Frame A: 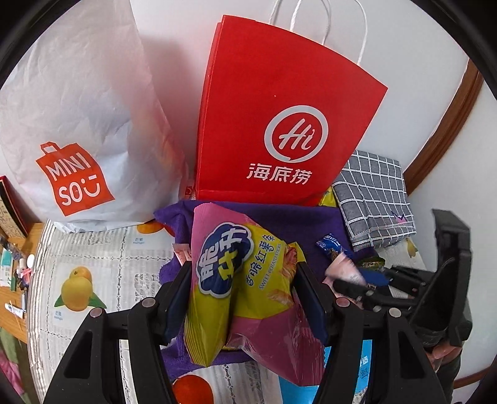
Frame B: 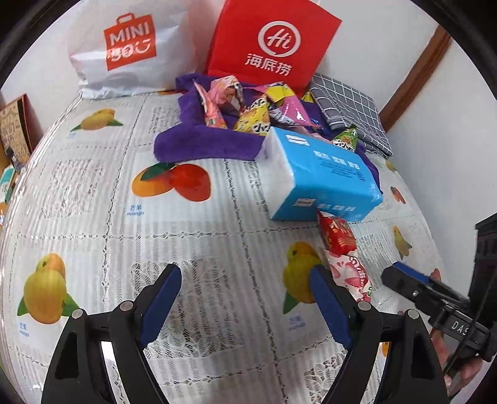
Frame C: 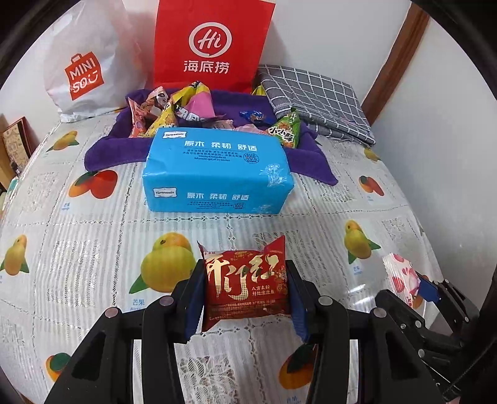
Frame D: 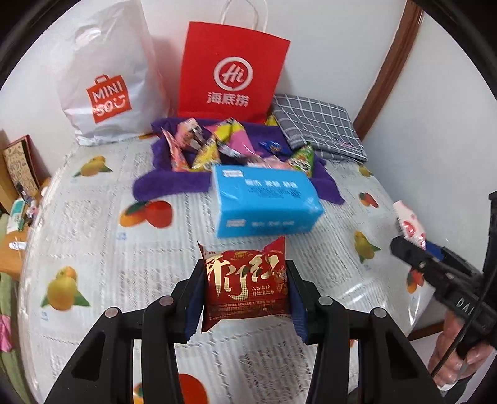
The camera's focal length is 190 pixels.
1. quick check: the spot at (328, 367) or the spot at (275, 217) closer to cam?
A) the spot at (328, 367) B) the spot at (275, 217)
A) the spot at (328, 367)
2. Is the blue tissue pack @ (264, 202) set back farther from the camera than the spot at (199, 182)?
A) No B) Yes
A) No
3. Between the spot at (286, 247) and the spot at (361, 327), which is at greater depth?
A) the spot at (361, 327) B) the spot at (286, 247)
B) the spot at (286, 247)
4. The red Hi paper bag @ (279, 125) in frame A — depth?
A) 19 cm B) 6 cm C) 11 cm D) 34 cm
A) 19 cm
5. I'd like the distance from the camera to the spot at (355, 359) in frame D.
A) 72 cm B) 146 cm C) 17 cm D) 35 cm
C) 17 cm
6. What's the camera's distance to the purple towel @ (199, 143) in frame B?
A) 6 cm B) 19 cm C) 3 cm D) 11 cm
B) 19 cm
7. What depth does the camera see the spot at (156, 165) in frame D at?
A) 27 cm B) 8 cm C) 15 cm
A) 27 cm
